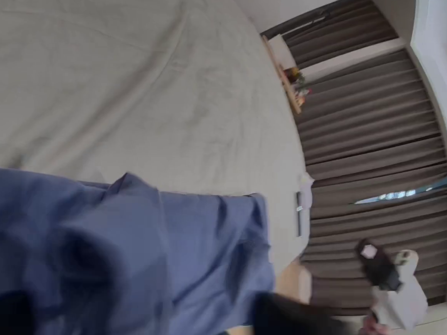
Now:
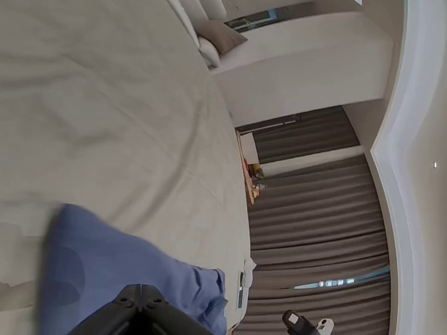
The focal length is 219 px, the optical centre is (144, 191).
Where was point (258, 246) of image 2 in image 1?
[314, 159]
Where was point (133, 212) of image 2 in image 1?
[50, 131]
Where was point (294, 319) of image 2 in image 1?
[369, 253]
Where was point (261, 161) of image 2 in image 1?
[300, 65]
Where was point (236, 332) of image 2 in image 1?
[304, 257]
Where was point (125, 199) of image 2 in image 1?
[32, 115]
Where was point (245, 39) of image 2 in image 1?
out of view
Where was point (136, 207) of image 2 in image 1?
[58, 122]
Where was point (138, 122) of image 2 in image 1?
[54, 15]
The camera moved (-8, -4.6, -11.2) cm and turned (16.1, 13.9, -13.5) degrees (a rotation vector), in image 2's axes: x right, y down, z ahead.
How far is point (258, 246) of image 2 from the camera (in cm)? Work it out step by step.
Match in image 1: (314, 159)
Lens distortion: too large to triangulate
Depth by eye ~ 290.0 cm
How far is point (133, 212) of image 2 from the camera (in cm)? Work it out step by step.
Match in image 1: (50, 131)
Lens distortion: too large to triangulate
Depth by eye ~ 24.5 cm
